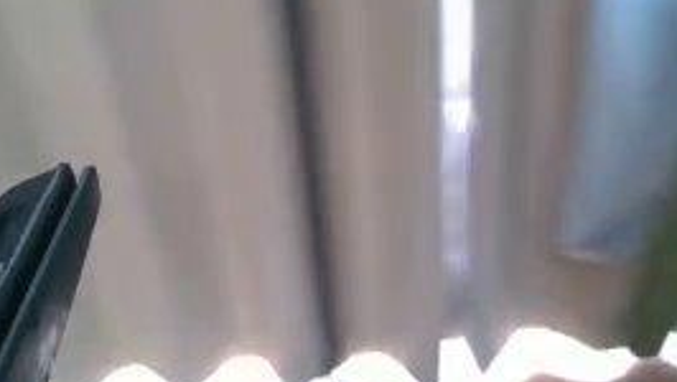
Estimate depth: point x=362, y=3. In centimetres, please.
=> 92.4 centimetres
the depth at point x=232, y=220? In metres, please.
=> 1.123 metres
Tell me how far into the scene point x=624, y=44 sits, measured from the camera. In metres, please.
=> 0.858 metres
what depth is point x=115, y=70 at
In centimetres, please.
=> 93.0 centimetres
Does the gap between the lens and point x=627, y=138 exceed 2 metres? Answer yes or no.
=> no
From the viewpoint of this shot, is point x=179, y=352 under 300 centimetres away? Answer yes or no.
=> yes
